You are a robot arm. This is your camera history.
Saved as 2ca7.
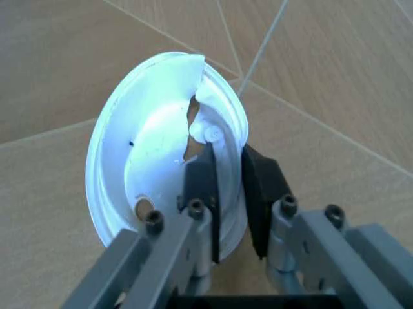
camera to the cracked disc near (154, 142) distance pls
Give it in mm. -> 140 millimeters
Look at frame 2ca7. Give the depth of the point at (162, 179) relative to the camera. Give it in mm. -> 133 millimeters
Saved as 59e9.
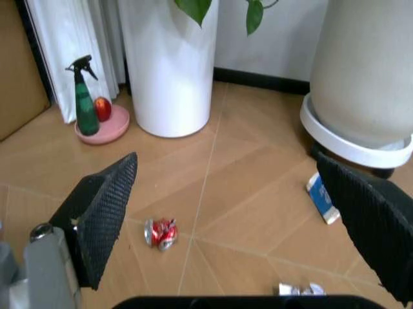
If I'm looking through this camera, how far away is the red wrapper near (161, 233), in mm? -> 522 millimeters
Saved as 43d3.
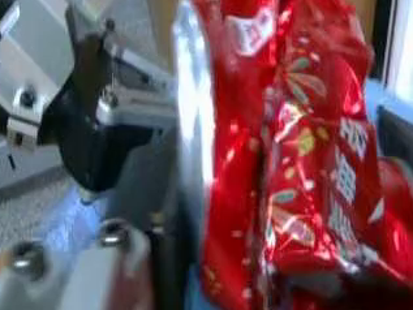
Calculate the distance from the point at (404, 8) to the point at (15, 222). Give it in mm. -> 681 millimeters
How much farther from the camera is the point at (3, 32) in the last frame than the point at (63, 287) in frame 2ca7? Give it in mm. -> 62 millimeters
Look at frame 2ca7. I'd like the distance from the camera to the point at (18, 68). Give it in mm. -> 151 millimeters
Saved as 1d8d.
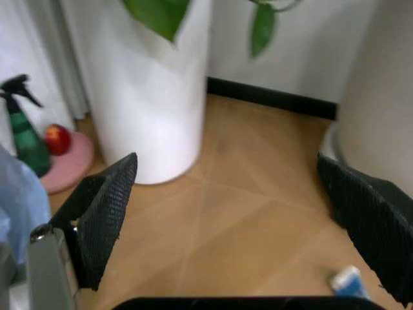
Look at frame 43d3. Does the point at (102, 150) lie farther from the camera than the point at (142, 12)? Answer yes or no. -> No
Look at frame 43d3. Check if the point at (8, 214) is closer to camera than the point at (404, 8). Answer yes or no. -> No
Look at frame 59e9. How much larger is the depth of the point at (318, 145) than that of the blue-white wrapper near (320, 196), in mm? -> 178 millimeters
